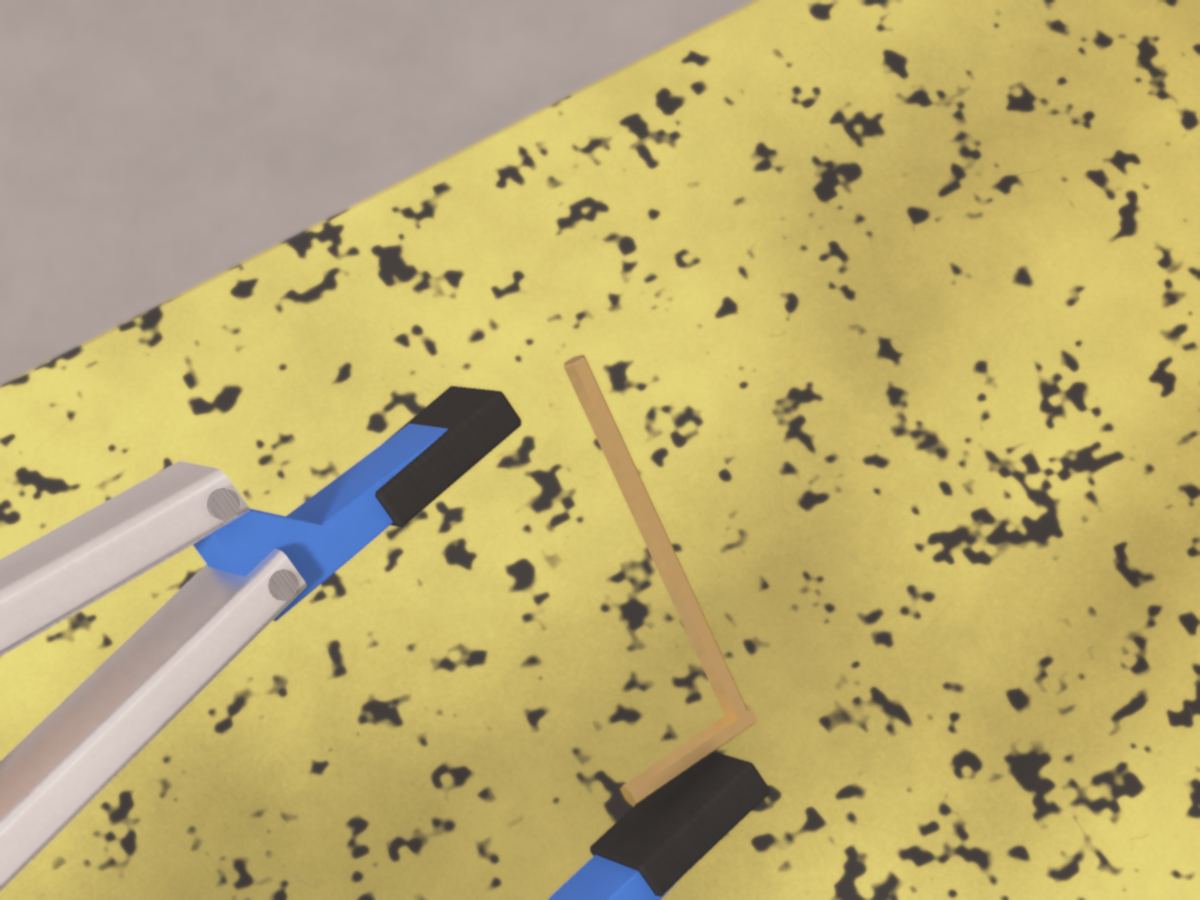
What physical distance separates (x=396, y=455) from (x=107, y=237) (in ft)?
4.31

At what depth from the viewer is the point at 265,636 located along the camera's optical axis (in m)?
0.74

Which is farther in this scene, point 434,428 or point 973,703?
point 973,703

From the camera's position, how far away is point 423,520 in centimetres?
75.6

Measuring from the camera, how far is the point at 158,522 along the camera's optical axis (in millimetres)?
430

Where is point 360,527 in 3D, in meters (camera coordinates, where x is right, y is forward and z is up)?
(-0.035, 0.448, -0.011)

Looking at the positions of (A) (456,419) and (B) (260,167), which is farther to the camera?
(B) (260,167)

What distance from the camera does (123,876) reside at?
0.71 metres

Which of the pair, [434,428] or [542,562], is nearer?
[434,428]

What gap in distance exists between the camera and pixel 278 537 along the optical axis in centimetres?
44.2

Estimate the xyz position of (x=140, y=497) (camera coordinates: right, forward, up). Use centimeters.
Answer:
(-6.6, 43.8, -0.7)

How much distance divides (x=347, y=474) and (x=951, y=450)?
0.33 meters

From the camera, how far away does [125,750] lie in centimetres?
42.9

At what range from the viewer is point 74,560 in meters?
0.42

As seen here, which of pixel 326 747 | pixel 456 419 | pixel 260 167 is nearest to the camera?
pixel 456 419

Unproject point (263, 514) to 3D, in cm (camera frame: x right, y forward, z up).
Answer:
(-4.9, 44.0, -0.9)

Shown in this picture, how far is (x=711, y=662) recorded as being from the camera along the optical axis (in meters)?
0.48

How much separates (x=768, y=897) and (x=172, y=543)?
0.31 meters

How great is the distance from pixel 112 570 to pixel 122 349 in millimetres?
355

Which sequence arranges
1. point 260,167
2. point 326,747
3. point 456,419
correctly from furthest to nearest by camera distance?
point 260,167 > point 326,747 > point 456,419

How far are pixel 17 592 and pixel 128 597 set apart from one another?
32.7cm

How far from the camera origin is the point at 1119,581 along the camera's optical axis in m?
0.75
